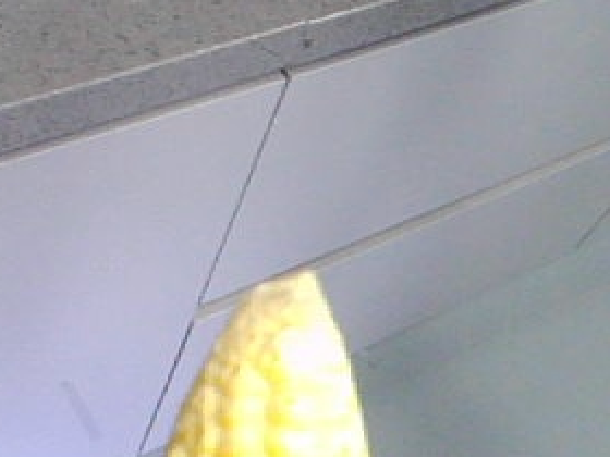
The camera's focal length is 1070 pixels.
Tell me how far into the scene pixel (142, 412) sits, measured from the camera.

Somewhere near 121.0 centimeters.

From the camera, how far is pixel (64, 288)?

Roughly 84.0 centimeters.

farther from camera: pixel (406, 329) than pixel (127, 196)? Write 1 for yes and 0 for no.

1

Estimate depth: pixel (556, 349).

I'd say 177.3 centimeters.

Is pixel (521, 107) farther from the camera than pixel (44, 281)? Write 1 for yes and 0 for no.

1

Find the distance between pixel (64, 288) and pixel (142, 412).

They're about 40.4 centimeters apart.

